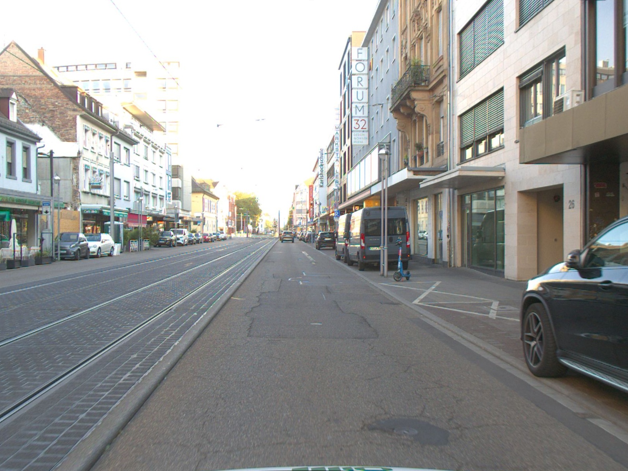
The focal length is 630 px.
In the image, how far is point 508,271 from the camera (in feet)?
65.8

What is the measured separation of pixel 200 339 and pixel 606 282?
547cm

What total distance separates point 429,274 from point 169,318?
1347cm

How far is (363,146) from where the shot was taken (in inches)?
2197

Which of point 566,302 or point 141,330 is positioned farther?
point 141,330

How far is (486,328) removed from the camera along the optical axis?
10.2 meters

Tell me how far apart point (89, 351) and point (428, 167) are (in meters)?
24.6

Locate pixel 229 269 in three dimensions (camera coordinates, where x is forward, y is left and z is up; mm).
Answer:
(24463, 3284, -1261)

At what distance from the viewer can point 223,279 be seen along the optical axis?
1914 cm

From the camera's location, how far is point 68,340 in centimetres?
850

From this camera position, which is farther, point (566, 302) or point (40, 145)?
point (40, 145)

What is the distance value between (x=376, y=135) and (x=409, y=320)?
3786cm

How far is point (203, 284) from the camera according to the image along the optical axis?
17521 millimetres

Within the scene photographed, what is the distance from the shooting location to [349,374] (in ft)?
22.7

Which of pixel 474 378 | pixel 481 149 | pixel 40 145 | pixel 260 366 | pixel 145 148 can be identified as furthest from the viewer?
pixel 145 148

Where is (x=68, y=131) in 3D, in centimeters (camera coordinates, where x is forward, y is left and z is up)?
(4965, 1929, 781)

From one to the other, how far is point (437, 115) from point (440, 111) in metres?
0.26

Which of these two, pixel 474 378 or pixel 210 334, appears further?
pixel 210 334

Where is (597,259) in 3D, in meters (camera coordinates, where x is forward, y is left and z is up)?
(6.03, -2.68, -0.22)

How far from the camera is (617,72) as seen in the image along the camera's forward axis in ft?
43.8

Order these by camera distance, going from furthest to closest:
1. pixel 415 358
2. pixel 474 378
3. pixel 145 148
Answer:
pixel 145 148 → pixel 415 358 → pixel 474 378

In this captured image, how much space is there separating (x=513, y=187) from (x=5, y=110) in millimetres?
32453

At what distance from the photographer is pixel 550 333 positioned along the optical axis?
21.9 feet
